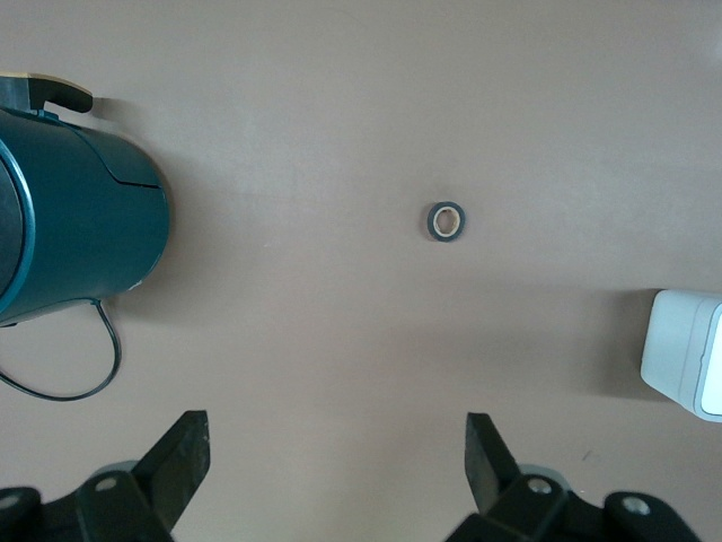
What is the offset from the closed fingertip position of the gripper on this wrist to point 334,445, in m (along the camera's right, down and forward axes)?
(-0.035, 0.193, 0.494)

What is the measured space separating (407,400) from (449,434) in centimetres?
8.3

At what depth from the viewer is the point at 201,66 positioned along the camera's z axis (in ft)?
1.933

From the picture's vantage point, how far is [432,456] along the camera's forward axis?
0.658 m

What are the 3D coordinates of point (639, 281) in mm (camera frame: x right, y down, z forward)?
(392, 8, 620)

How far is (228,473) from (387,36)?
2.206 feet

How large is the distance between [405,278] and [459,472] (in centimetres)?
31.0

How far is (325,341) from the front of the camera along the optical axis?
2.091ft

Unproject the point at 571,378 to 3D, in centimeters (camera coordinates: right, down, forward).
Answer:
(30.4, 15.1, 64.0)

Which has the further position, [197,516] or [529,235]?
[197,516]

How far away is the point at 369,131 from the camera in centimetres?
59.8

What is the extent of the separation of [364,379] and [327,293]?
14.0 centimetres

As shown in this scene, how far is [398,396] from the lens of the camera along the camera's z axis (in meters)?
0.647

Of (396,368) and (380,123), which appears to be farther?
(396,368)

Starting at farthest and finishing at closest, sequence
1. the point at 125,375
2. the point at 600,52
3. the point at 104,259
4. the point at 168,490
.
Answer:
the point at 125,375, the point at 600,52, the point at 104,259, the point at 168,490

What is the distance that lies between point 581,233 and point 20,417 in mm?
872

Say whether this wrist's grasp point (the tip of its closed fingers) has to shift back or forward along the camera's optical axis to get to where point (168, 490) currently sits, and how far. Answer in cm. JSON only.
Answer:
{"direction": "back", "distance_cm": 4.2}

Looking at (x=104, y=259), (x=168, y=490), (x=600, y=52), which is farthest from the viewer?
(x=600, y=52)

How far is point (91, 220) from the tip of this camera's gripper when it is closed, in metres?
0.411

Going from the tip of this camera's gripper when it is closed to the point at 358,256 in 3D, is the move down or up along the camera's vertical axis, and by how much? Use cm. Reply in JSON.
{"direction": "up", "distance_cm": 8.9}

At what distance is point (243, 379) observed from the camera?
64.6 centimetres

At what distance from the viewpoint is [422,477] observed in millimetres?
663

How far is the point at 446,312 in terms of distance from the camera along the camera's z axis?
0.630m

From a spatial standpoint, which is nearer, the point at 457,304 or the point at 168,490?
the point at 168,490

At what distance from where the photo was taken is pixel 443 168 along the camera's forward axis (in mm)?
604

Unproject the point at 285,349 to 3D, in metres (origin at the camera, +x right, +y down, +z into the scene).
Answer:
(-0.115, 0.107, 0.640)

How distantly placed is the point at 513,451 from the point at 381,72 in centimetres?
57.9
